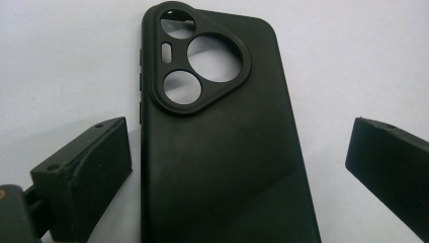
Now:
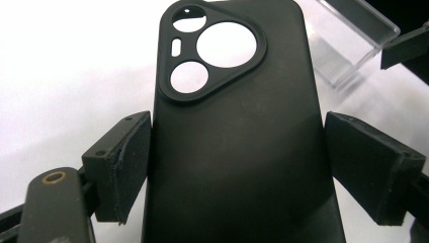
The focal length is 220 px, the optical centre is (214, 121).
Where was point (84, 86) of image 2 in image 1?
[303, 30]
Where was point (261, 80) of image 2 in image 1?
moved
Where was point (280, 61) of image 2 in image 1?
moved
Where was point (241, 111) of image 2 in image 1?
moved
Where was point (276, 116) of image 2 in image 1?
moved
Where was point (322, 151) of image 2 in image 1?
moved
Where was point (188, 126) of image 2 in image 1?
moved
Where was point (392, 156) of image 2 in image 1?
on the gripper
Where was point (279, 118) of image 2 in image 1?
moved
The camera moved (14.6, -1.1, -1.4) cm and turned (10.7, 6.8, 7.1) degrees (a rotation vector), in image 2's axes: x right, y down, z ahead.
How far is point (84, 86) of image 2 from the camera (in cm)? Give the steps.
Match in image 1: (303, 30)
Lens distortion: small
Corrected for the turn = (303, 30) rotated by (-10.7, -6.8, -7.1) degrees = (261, 70)
Parallax in x = 261 - 84 = 177 px
Pixels from centre = 261 - 214 = 47 px
Depth = (focal length · move right - pixels from centre · move ahead) / parallax = (220 · 14.6 - 47 · (-1.4)) / 177 = (3212 - (-65.8)) / 177 = 3277.8 / 177 = 18.5 cm
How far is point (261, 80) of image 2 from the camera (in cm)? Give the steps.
Match in image 1: it moved, so can't triangulate
Depth ≈ 9.5 cm
